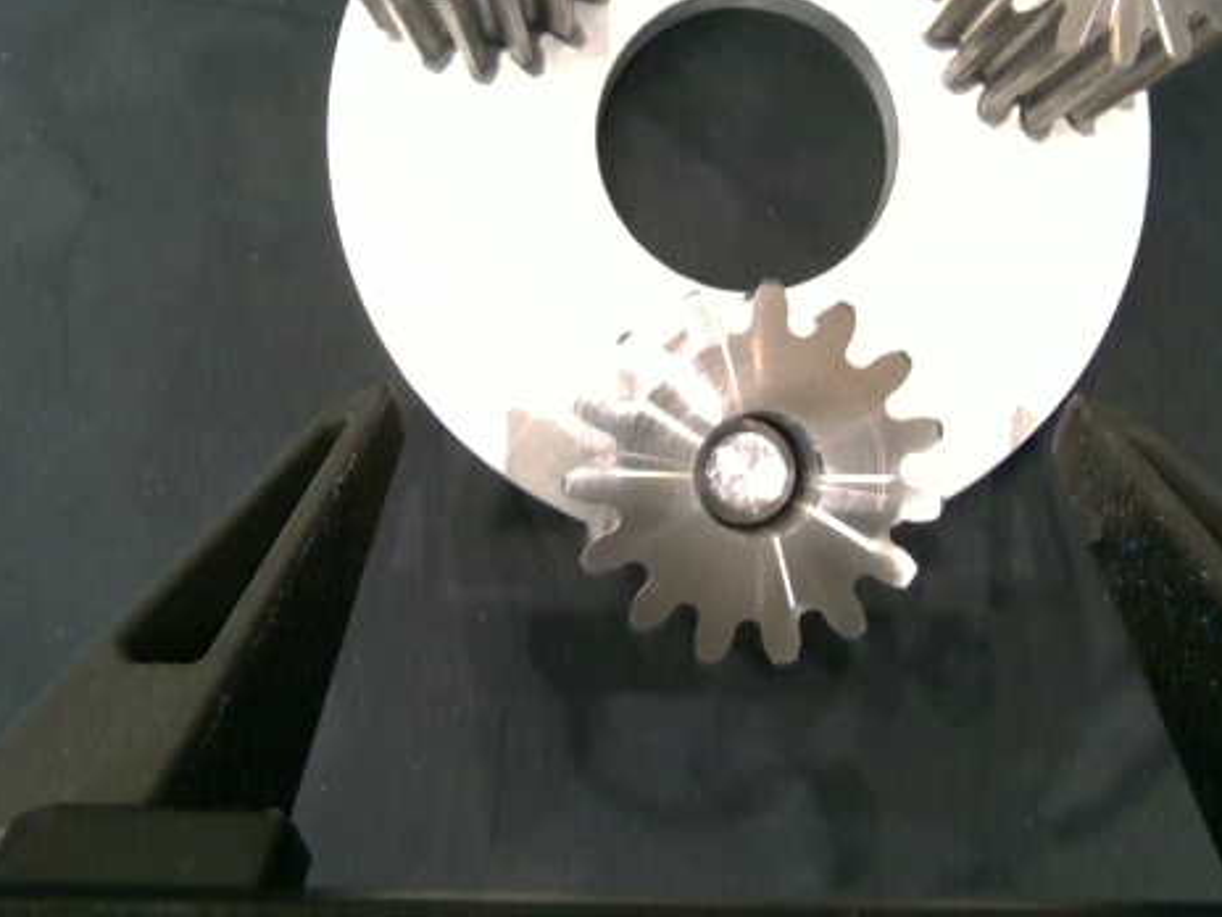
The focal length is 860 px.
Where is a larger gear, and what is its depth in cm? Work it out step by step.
Position in the image: (754, 486)
Endpoints: (567, 474), (909, 474)
Size in pixels = 909 - 567 = 342 px
True size ≈ 4.3 cm
Depth = focal length * true size / size in pixels = 860 * 4.3 / 342 = 10.8 cm
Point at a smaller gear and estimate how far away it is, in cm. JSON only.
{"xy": [475, 11], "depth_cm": 12.8}
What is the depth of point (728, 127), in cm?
15.0
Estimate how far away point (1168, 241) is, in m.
0.156
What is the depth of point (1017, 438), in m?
0.145
